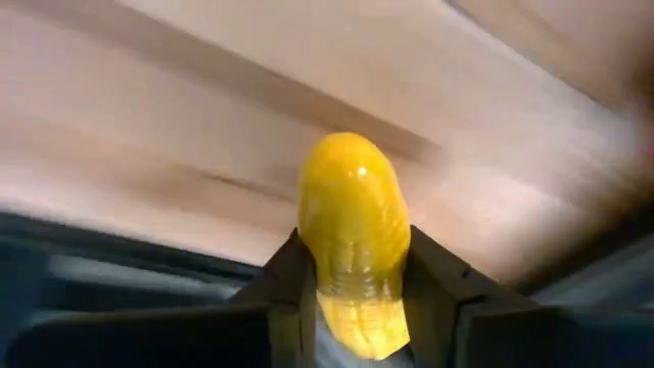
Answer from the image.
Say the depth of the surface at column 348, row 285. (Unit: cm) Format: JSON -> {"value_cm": 8.9}
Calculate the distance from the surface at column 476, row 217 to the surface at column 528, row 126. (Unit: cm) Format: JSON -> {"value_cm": 5.0}
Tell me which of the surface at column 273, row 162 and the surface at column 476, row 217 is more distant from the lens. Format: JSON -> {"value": "surface at column 476, row 217"}
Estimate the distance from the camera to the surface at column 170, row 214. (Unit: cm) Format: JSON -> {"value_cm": 14.8}
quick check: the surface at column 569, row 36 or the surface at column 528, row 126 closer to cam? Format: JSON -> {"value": "surface at column 569, row 36"}
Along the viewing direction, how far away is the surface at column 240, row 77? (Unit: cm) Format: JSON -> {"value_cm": 10.2}
